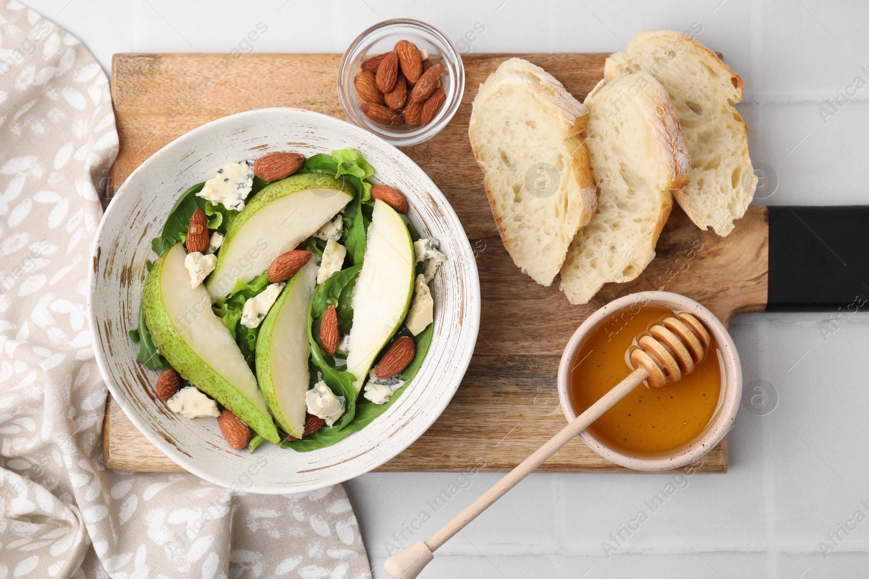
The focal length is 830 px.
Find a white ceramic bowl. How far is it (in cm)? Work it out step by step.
Location: (130, 275)
Edge pixels: (109, 205), (443, 403)
Size in pixels = √((443 - 109)² + (403 - 205)²) = 388 px
True size ≈ 19.0 cm
Depth = focal length × true size / size in pixels = 830 × 19.0 / 388 = 40.6 cm
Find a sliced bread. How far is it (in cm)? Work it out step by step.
Location: (625, 183)
Edge pixels: (585, 303), (649, 75)
Size in pixels = √((649 - 585)² + (303 - 75)²) = 237 px
True size ≈ 11.9 cm
Depth = focal length × true size / size in pixels = 830 × 11.9 / 237 = 41.7 cm
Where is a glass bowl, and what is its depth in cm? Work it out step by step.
Location: (386, 44)
Edge pixels: (338, 67), (464, 87)
Size in pixels = √((464 - 338)² + (87 - 67)²) = 128 px
True size ≈ 6.6 cm
Depth = focal length × true size / size in pixels = 830 × 6.6 / 128 = 42.8 cm
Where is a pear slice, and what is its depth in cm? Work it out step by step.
Location: (202, 342)
Edge pixels: (151, 269), (269, 441)
Size in pixels = √((269 - 151)² + (441 - 269)²) = 209 px
True size ≈ 10.2 cm
Depth = focal length × true size / size in pixels = 830 × 10.2 / 209 = 40.5 cm
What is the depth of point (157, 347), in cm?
40.8
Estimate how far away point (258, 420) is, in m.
0.40
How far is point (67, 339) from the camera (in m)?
0.45
